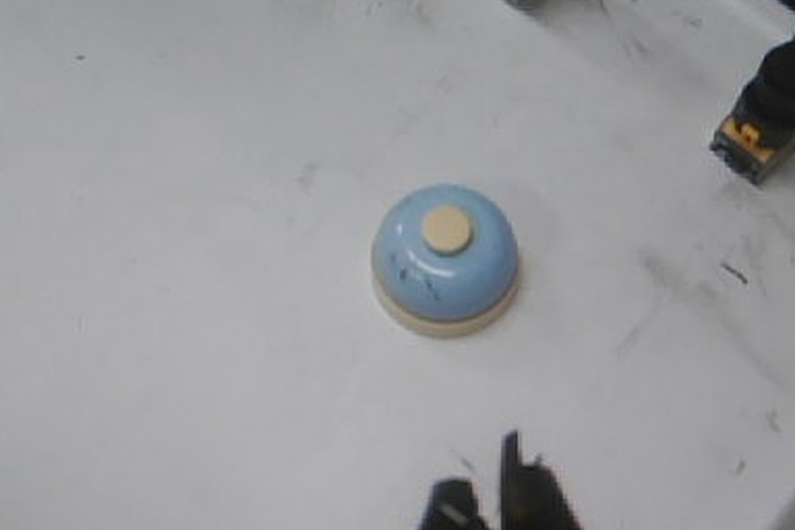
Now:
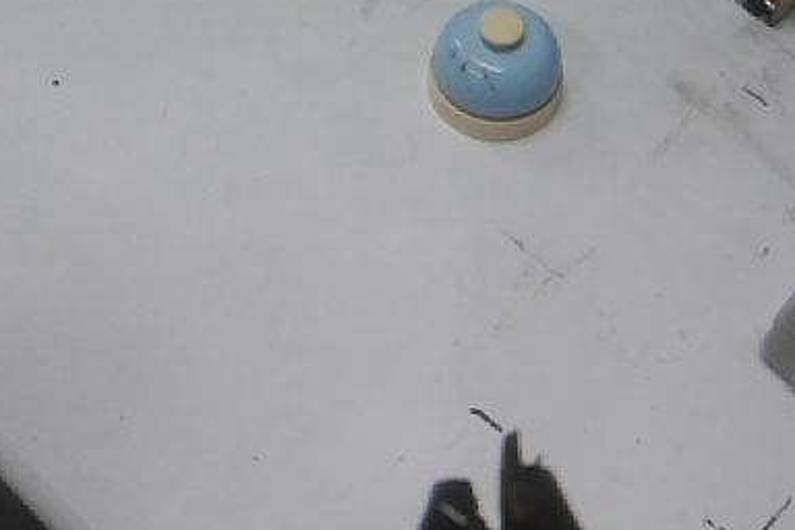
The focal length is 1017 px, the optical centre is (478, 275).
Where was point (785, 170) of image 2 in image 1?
[766, 365]
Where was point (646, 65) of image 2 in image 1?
[615, 237]
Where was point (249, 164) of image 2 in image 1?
[173, 377]
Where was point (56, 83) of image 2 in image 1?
out of view
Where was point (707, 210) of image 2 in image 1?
[677, 417]
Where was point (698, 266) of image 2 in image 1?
[666, 488]
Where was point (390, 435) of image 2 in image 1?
out of view
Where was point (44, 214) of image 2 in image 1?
out of view
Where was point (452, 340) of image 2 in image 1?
out of view
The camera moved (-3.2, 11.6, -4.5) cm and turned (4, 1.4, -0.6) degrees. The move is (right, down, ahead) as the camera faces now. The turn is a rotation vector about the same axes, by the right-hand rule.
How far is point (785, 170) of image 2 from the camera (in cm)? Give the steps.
In image 1: (766, 365)
Lens distortion: small
Without the rotation = (766, 365) rotated by (-4, -1.4, 0.6) degrees = (740, 439)
Shift in y = 439 − 170 = 269 px
Pixels from centre = 439 − 275 = 164 px
Depth = (focal length × move down − pixels from centre × move ahead) ÷ shift = (1017 × 11.6 − 164 × (-4.5)) ÷ 269 = (11797.2 − (-738)) ÷ 269 = 12535.2 ÷ 269 = 46.6 cm
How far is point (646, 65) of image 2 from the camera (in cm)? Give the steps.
In image 1: (615, 237)
Lens distortion: small
Without the rotation = (615, 237) rotated by (-4, -1.4, 0.6) degrees = (590, 309)
Shift in y = 309 − 65 = 244 px
Pixels from centre = 309 − 275 = 34 px
Depth = (focal length × move down − pixels from centre × move ahead) ÷ shift = (1017 × 11.6 − 34 × (-4.5)) ÷ 244 = (11797.2 − (-153)) ÷ 244 = 11950.2 ÷ 244 = 49.0 cm
